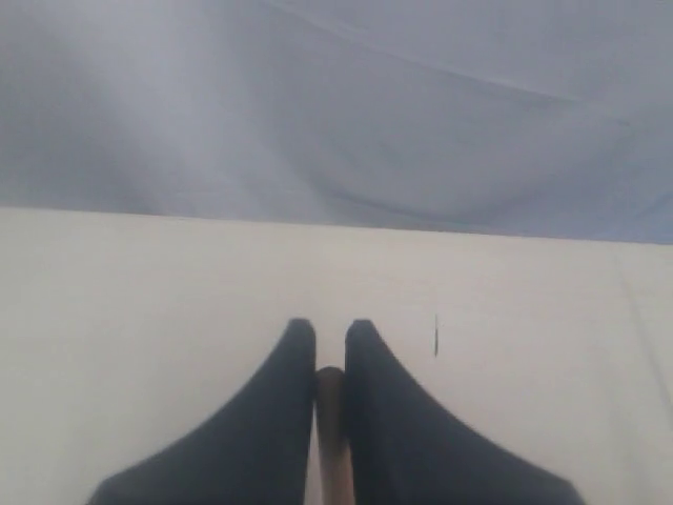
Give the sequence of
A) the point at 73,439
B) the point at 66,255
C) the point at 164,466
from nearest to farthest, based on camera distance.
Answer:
the point at 164,466 < the point at 73,439 < the point at 66,255

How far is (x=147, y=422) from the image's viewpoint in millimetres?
255

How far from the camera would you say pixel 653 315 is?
1.072 ft

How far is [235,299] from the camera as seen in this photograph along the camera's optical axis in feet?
0.988

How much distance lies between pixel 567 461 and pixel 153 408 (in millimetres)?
210

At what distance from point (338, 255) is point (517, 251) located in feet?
0.380

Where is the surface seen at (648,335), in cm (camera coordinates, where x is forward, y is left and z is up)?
(31.7, -19.0, -6.4)

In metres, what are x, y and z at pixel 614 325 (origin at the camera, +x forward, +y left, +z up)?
(0.317, -0.170, -0.058)

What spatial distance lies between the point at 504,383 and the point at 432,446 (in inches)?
9.31

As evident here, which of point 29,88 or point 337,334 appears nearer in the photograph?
point 337,334

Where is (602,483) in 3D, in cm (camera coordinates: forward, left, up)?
(26.2, -13.4, -12.7)

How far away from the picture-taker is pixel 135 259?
0.994 ft

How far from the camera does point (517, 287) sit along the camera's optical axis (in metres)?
0.318

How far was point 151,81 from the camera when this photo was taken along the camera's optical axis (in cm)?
31.6

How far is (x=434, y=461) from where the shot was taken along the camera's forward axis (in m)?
0.062

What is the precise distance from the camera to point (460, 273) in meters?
0.316

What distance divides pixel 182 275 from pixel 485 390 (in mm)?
181

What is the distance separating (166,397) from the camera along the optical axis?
0.263 m

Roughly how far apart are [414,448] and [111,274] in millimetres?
266

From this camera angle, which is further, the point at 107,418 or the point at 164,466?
the point at 107,418

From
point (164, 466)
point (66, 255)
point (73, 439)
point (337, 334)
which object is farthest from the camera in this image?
point (66, 255)

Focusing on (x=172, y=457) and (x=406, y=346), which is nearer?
(x=172, y=457)
